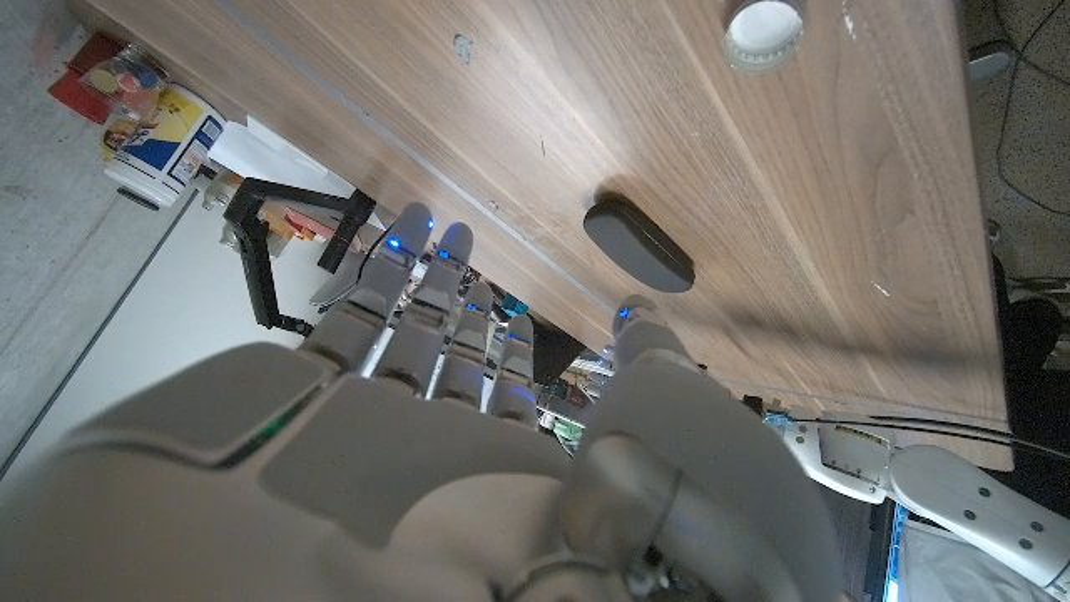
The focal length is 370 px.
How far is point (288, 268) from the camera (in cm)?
193.8
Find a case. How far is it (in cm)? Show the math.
Location: (637, 246)
Edges: (621, 266), (658, 226)
Apparent size = sqrt((658 - 621)^2 + (266 - 226)^2) = 54 px
Real size ≈ 6.1 cm
Distance = focal length * real size / apparent size = 370 * 6.1 / 54 = 41.8 cm
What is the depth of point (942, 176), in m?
0.24
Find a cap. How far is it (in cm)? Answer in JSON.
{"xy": [764, 27], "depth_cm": 20.2}
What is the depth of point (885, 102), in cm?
22.0
